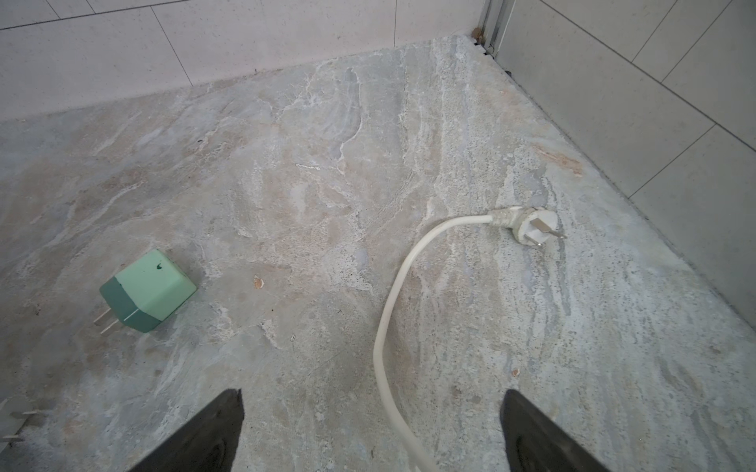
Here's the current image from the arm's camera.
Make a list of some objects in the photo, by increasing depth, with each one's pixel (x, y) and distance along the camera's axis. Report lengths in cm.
- green plug adapter: [141, 295], 18.8 cm
- white power plug: [529, 225], 21.4 cm
- white power cord: [530, 226], 21.5 cm

